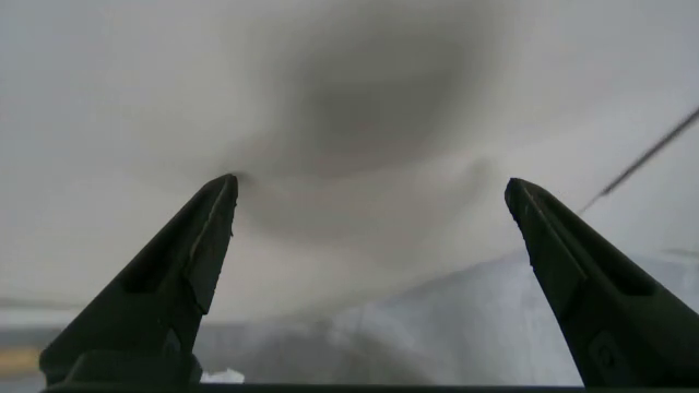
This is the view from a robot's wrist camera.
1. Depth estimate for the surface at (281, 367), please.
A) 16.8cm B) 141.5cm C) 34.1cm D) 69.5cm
D
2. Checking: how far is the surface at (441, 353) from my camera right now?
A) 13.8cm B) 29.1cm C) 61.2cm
C
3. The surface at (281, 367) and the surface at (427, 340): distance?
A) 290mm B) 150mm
A
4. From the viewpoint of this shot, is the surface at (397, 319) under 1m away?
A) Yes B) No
A
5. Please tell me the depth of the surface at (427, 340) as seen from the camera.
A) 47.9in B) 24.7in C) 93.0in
B
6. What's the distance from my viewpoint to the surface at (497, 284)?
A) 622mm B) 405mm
A
